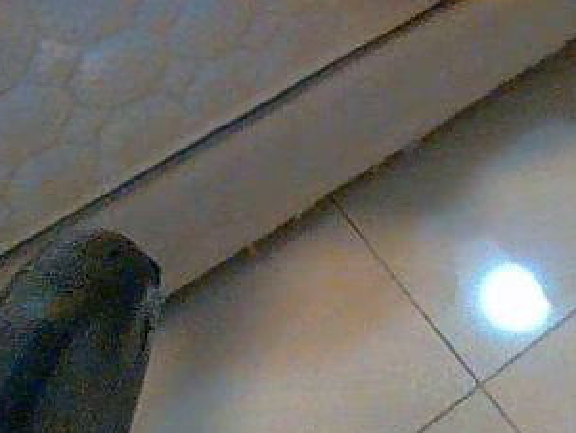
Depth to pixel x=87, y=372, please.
~7.9 centimeters.

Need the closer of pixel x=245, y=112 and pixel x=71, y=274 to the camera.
Pixel x=71, y=274.

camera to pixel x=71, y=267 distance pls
~8.7 centimeters.

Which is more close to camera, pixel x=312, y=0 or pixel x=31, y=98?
Pixel x=31, y=98.

